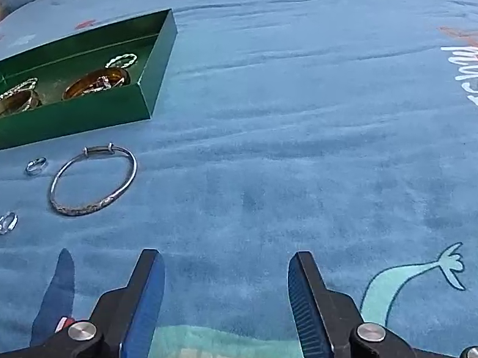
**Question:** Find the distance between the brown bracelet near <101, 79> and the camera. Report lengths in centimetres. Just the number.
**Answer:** 36

